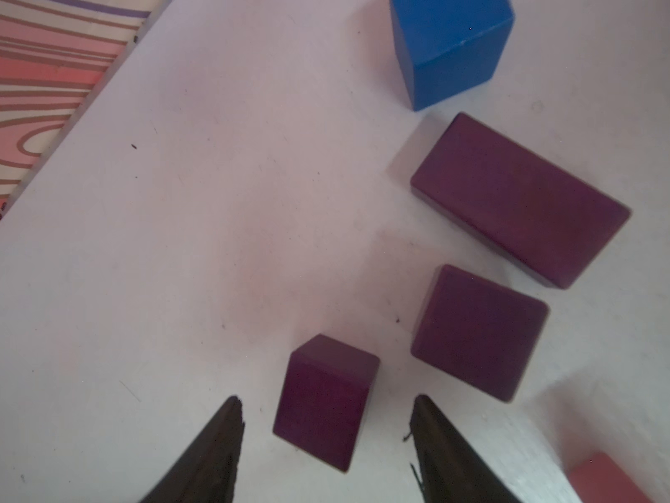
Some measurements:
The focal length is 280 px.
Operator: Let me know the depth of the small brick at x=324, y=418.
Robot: Roughly 0.101 m.
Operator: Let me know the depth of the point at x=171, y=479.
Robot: Roughly 0.062 m.
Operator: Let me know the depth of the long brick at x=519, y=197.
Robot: Roughly 0.096 m.
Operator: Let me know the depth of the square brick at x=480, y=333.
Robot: Roughly 0.086 m.
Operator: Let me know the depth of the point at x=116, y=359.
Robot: Roughly 0.170 m.
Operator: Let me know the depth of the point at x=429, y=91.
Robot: Roughly 0.108 m.
